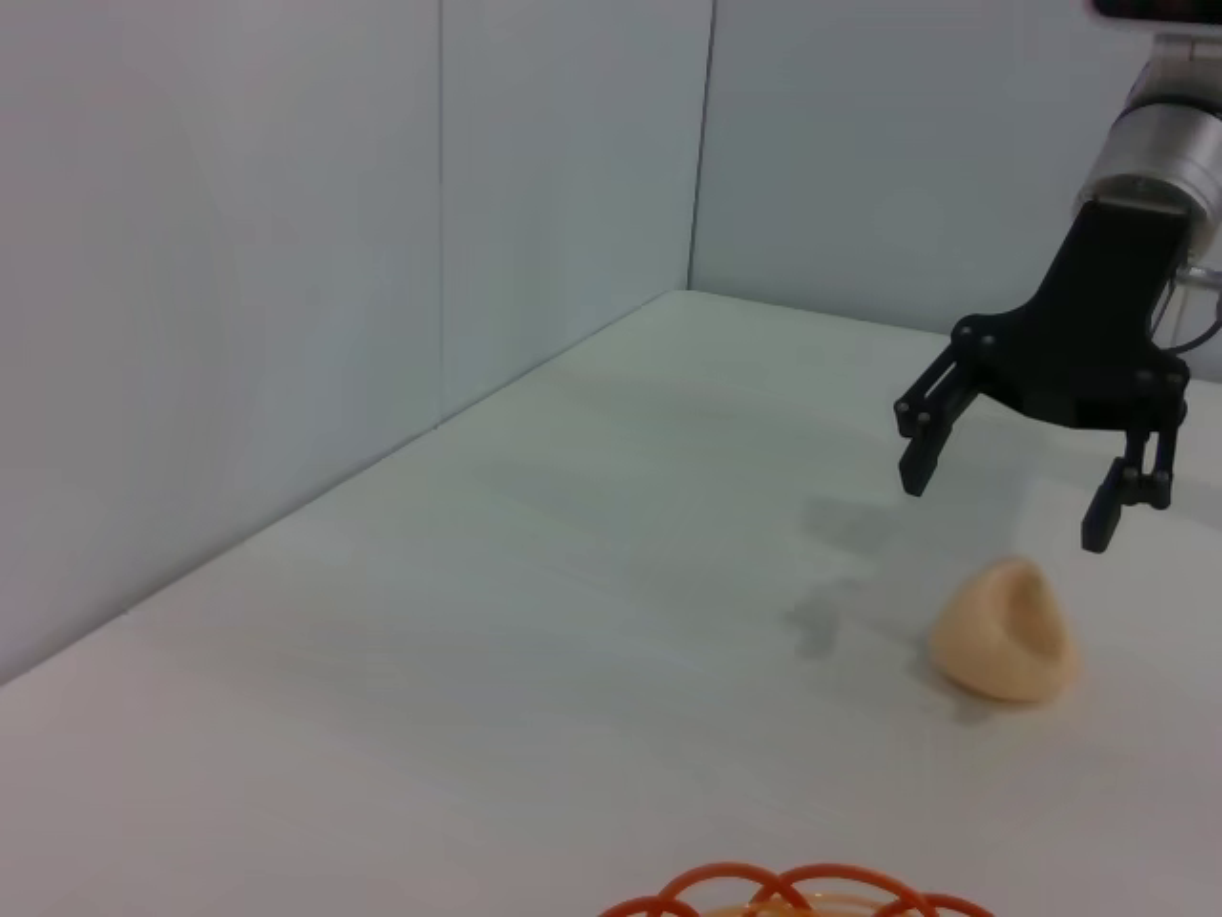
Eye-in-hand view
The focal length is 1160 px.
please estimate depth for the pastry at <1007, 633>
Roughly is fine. About 18 in from the camera.
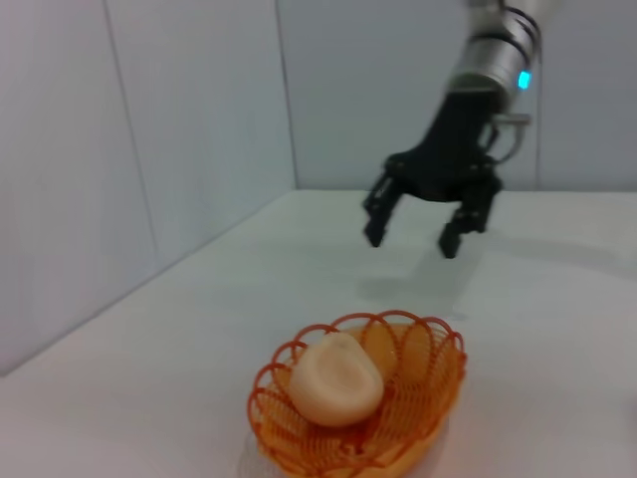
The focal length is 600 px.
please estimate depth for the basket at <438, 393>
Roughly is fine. About 16 in from the camera.
